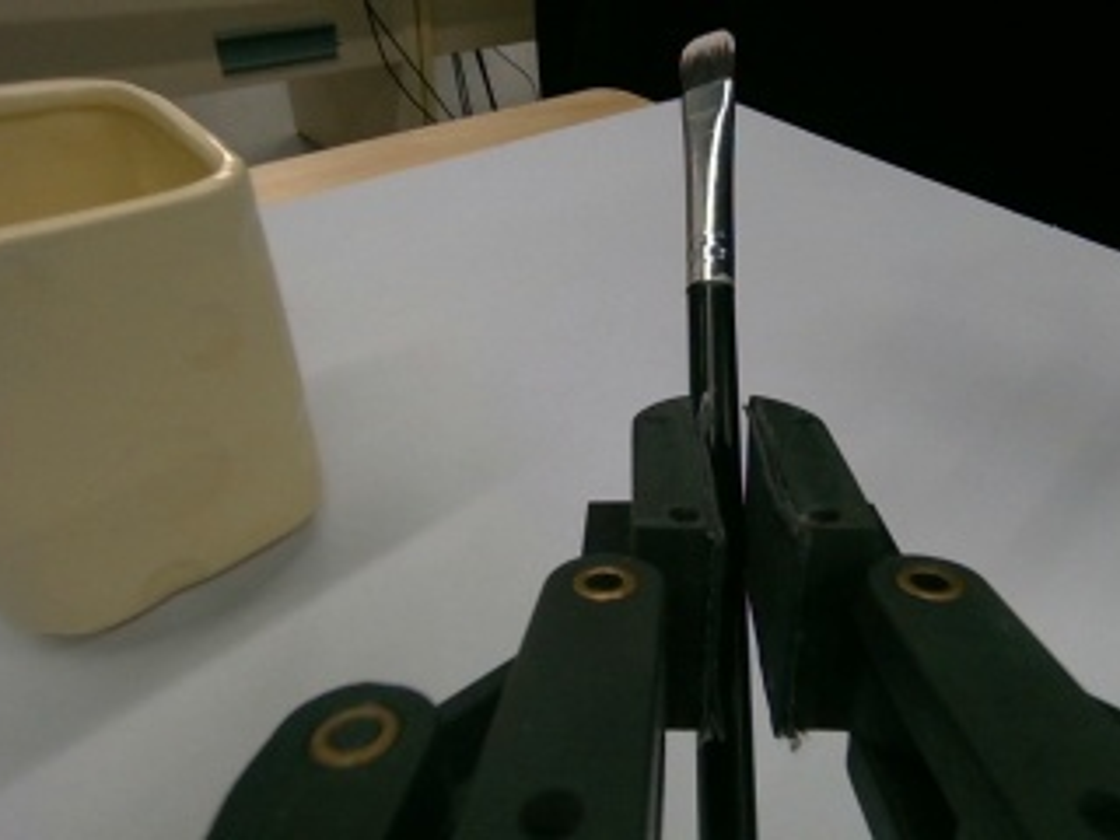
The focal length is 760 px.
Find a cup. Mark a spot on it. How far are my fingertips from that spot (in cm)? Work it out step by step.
Where the fingertips would meet: pixel (709, 470), depth ≈ 11.4 cm
Cup: pixel (78, 351), depth ≈ 14.9 cm
Ahead = object depth − fingertip depth = 14.9 − 11.4 = 3.5 cm
Right of the fingertips ≈ -12.2 cm
Down from the fingertips ≈ -2.1 cm
Total distance = √(ahead² + right² + down²) = √(3.5² + (-12.2)² + (-2.1)²) = 12.9 cm
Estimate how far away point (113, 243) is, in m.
0.144
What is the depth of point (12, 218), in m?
0.193
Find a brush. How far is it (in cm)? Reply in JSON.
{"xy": [708, 229], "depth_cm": 10.2}
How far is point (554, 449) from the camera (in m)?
0.264
